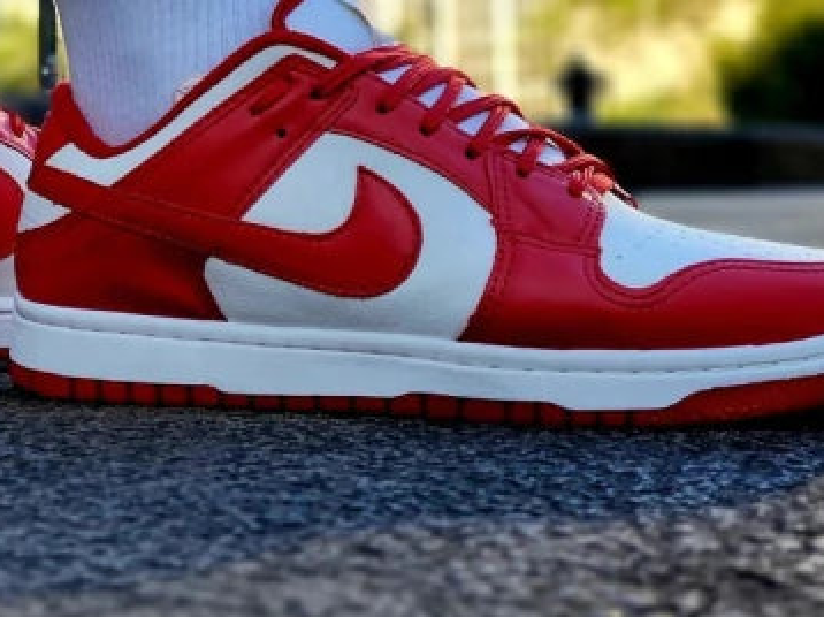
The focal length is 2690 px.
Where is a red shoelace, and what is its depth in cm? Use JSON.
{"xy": [466, 109], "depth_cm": 90.4}
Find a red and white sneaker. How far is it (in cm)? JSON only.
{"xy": [410, 261], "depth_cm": 88.1}
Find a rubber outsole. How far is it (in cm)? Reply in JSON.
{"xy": [493, 410], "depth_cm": 86.1}
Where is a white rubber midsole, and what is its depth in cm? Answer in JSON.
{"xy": [417, 360], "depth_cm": 87.3}
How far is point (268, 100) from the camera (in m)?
0.90
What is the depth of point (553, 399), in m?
0.85
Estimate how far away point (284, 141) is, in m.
0.90
